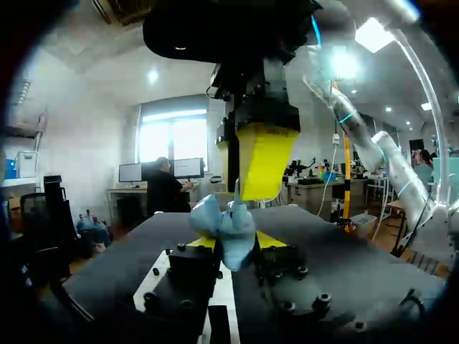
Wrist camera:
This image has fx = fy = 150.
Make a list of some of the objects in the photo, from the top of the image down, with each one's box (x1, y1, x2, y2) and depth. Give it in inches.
- yellow pole: [333, 82, 351, 231], 31.6 in
- computer monitor: [171, 158, 204, 178], 94.4 in
- computer monitor: [141, 161, 157, 181], 92.8 in
- computer monitor: [119, 163, 142, 182], 90.3 in
- black office chair: [117, 196, 146, 229], 93.2 in

